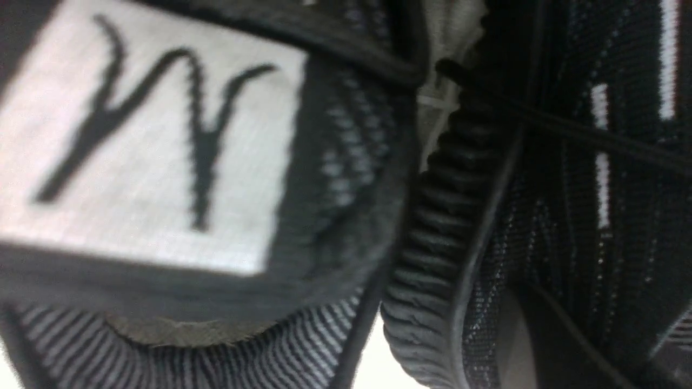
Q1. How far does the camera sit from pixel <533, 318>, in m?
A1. Around 0.105 meters.

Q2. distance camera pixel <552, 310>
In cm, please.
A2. Around 10.4 centimeters.

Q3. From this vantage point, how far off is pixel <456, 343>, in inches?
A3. Around 5.0 inches.

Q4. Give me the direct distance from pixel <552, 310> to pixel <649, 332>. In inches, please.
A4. Around 0.7 inches.

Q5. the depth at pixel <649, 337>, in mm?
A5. Around 92 millimeters.

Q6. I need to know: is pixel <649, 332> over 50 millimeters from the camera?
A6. Yes.

